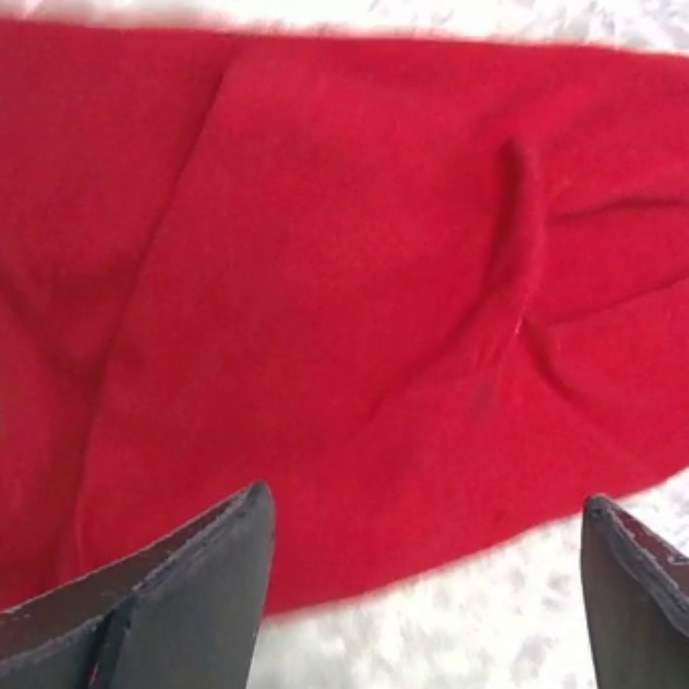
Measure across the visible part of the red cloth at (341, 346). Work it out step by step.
Physical size ≈ 24.8 cm
Opposite edges: (321, 36), (357, 594)
Apparent size = √((357 - 321)² + (594 - 36)²) = 559 px
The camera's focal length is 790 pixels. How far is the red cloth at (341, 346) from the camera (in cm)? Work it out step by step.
Distance from the camera = focal length × physical size / apparent size = 790 × 24.8 / 559 = 35.0 cm
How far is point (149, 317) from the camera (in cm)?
29.1
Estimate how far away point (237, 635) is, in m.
0.126
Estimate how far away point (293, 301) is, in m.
0.326
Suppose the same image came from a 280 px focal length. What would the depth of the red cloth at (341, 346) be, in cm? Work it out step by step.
Distance from the camera = focal length × physical size / apparent size = 280 × 24.8 / 559 = 12.4 cm
